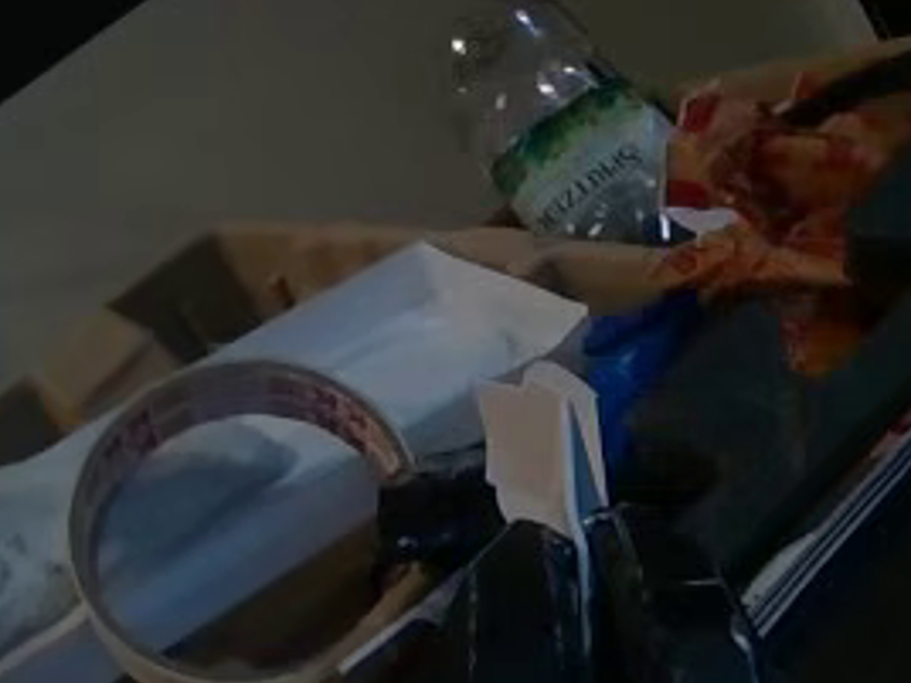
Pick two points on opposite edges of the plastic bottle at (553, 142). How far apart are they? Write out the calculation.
Real size ≈ 6.2 cm
Endpoints: (502, 198), (616, 76)
Apparent size = √((616 - 502)² + (198 - 76)²) = 167 px
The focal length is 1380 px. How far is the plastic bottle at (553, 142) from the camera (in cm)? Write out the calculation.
Depth = focal length · real size / apparent size = 1380 · 6.2 / 167 = 51.2 cm
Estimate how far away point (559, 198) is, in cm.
48.1
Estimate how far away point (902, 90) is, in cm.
34.2
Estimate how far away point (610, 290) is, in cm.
38.2
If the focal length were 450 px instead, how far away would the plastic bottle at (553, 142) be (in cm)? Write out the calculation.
Depth = focal length · real size / apparent size = 450 · 6.2 / 167 = 16.7 cm
